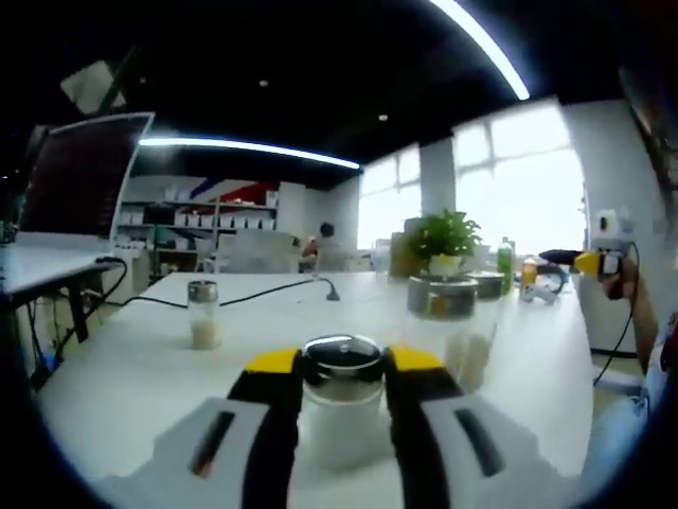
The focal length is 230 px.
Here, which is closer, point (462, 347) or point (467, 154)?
point (462, 347)

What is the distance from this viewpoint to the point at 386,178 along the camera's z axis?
4.029m

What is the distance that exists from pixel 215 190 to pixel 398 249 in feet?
16.062

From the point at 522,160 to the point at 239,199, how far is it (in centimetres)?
541.8

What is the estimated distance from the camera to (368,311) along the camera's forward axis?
1.657ft

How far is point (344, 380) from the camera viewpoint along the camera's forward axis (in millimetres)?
96

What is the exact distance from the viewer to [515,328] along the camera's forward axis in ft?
1.070

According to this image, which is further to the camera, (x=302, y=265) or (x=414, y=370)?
(x=302, y=265)

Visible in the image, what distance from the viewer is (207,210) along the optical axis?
433.8 cm

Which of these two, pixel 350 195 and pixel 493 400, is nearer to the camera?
pixel 493 400

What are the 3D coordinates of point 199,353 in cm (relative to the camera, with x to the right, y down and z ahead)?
(-19.1, 13.4, 22.1)

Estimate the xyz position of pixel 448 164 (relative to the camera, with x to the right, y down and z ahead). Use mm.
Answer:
(1466, -1229, 2733)

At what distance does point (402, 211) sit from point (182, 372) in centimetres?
374.5

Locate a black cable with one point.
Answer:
(265,292)

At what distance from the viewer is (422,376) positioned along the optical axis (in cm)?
7.1

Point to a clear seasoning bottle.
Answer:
(341, 395)

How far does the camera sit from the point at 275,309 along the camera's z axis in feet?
1.588

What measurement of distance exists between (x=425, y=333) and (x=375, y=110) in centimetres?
333.8

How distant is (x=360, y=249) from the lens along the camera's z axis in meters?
4.495

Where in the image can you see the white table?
(138, 371)
